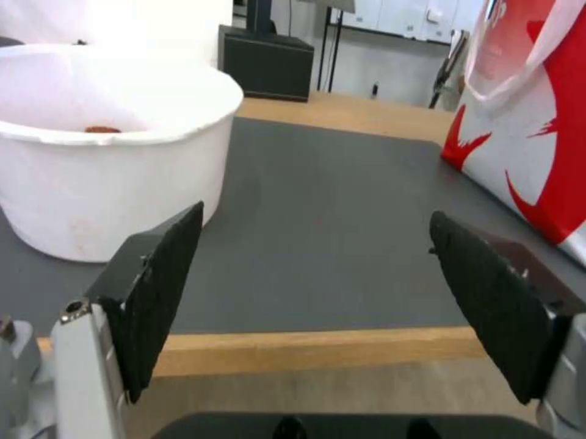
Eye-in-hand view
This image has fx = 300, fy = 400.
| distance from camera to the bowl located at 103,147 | 0.191 m |
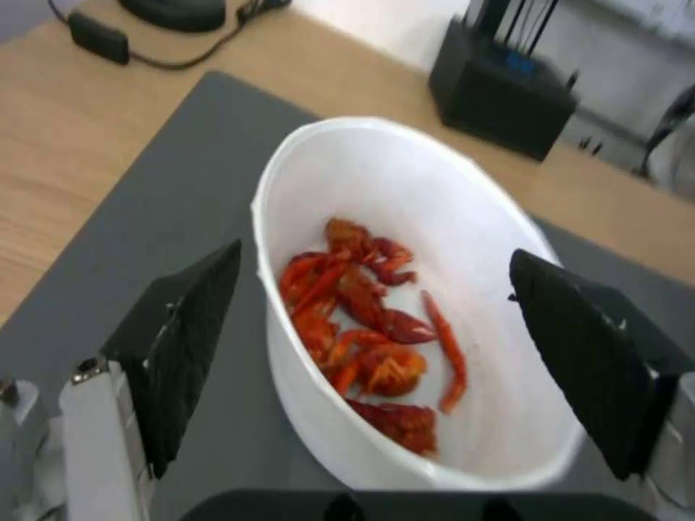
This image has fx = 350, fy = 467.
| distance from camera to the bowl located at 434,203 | 0.332 m |
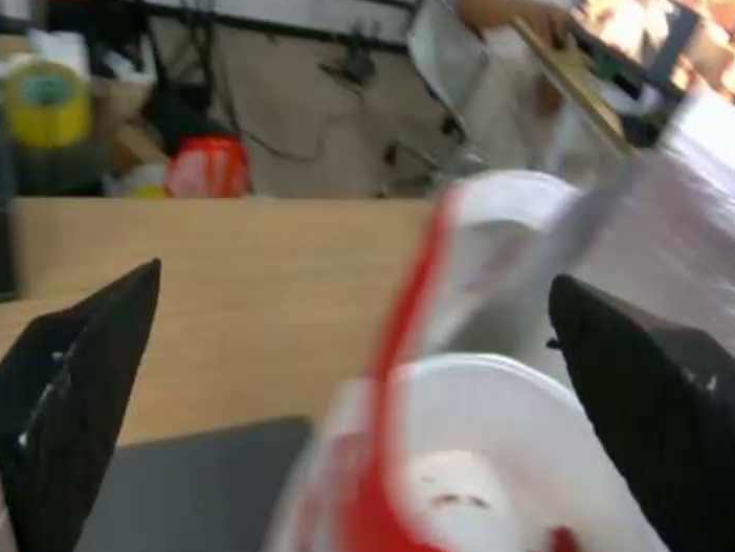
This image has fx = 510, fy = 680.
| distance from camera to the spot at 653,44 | 1.321 m |
